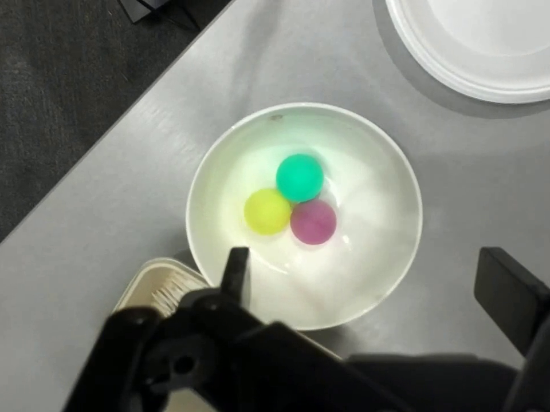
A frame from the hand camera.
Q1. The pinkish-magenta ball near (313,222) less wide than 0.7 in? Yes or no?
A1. no

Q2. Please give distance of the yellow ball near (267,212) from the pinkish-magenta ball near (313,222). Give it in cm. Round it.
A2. 4 cm

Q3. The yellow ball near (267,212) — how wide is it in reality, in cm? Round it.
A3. 4 cm

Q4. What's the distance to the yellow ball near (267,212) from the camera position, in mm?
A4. 349 mm

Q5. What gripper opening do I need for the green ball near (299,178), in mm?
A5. 39 mm

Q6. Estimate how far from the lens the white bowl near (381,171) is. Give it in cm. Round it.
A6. 33 cm

